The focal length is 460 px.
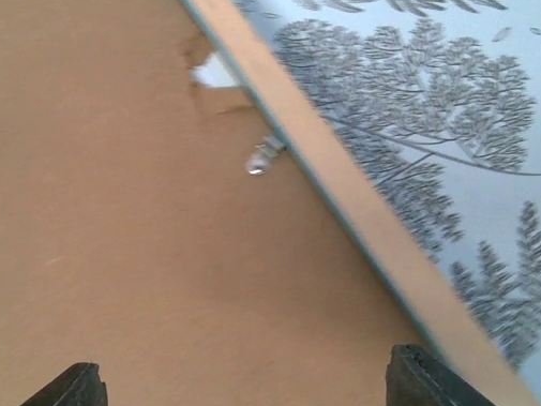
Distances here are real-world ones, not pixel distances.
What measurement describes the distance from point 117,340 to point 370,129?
0.129 metres

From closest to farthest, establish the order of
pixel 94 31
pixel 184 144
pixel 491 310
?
pixel 491 310 → pixel 184 144 → pixel 94 31

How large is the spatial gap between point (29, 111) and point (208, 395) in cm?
15.1

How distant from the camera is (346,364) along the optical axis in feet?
0.529

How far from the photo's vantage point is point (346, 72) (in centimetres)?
19.6

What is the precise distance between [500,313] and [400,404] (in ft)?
0.327

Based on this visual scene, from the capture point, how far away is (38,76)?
211 mm

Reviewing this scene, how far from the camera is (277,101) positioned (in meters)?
0.175

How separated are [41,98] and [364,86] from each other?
0.146m

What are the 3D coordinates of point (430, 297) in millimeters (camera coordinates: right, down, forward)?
(51, 31, 155)

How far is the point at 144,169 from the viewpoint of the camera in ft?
0.617

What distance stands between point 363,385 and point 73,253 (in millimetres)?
122

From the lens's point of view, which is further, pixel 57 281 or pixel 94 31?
pixel 94 31

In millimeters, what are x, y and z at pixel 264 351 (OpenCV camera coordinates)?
(-3, 54, 165)

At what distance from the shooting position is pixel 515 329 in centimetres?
16.6

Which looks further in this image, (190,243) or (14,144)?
(14,144)

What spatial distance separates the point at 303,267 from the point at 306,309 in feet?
0.050

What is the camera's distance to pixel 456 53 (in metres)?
0.192

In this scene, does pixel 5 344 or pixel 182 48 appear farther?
pixel 182 48

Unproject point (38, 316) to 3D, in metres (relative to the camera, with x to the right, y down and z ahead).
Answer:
(-0.095, 0.046, 0.176)

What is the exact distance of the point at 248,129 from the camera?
0.187 meters

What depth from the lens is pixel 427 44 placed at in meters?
0.194

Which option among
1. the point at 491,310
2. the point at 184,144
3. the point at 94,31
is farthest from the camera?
the point at 94,31
